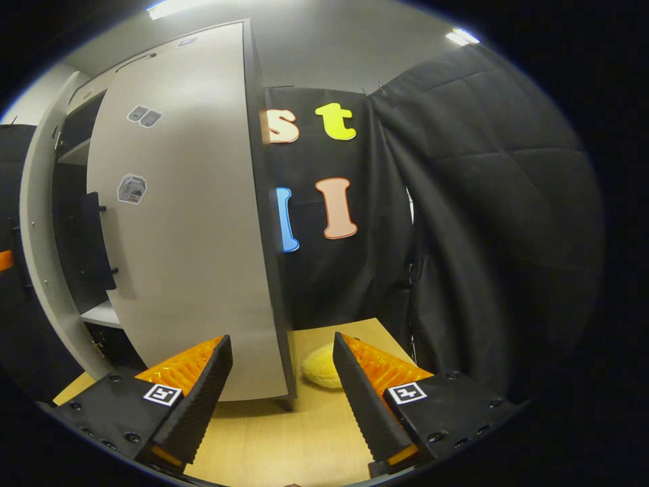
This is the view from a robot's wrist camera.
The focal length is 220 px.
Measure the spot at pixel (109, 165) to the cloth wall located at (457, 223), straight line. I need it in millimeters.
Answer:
About 969 mm
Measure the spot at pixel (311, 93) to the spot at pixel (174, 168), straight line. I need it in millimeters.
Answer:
About 1131 mm
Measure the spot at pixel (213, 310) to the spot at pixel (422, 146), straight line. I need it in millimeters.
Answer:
About 992 mm
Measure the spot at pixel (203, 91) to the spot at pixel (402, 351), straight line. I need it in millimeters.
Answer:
About 911 mm
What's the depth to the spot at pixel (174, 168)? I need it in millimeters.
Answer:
About 205 mm
